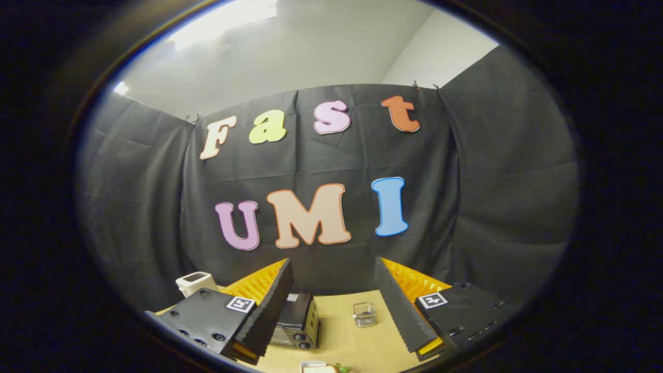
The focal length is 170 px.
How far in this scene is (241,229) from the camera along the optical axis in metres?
0.787

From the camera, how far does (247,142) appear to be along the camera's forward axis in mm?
835

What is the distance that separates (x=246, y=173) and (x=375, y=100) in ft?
2.805

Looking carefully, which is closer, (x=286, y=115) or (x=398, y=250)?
(x=398, y=250)

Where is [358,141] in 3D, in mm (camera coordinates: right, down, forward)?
(114, -292, 794)

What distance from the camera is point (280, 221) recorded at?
76.7cm

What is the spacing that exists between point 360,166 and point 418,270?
703 mm

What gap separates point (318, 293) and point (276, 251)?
0.344 meters

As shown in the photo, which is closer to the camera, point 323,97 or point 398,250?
point 398,250

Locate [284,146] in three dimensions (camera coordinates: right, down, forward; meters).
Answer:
(-0.264, -0.274, 0.814)

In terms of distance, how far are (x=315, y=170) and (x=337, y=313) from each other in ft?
2.566

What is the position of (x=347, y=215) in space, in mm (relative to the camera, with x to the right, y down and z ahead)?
(55, 113, 762)

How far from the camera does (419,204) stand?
756mm

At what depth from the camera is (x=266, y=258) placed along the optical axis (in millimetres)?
769

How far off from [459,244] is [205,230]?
149.6 cm

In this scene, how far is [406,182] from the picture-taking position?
76.6 centimetres

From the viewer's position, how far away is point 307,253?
75.9cm

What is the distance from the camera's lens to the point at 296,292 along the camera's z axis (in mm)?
753

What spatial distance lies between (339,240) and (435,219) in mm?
506

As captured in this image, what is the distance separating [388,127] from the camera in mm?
794
